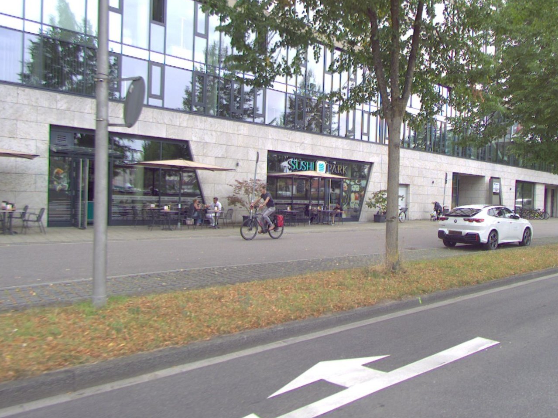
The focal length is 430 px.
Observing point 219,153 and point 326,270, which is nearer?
point 326,270

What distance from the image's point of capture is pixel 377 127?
27.4 metres

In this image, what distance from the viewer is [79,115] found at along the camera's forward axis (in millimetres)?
17062

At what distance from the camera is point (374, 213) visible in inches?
1078

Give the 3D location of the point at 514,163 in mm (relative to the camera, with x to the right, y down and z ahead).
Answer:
(22111, -4150, 39320)

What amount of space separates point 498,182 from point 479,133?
76.7 ft

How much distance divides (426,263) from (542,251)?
17.4 ft

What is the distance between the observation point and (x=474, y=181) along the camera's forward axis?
37.0 m

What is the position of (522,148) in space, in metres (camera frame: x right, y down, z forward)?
(9.10, -2.18, 15.60)

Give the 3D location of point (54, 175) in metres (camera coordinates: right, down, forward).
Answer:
(-8.43, -1.23, 16.85)

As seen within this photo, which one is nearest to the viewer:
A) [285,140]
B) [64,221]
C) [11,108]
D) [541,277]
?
[541,277]

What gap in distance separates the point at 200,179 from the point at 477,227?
12036 mm

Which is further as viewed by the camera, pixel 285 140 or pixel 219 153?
pixel 285 140

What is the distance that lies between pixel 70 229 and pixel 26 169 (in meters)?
2.69

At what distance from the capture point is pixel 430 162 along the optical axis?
3086 centimetres

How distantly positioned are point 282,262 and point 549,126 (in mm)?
10280

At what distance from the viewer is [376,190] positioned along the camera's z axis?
2740 cm

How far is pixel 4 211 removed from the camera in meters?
15.4

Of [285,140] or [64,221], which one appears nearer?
[64,221]

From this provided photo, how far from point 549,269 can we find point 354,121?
18144mm

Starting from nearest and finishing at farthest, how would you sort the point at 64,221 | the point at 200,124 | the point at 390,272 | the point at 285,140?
the point at 390,272, the point at 64,221, the point at 200,124, the point at 285,140

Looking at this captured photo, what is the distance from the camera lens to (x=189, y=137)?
19768 mm

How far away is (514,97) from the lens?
1383cm
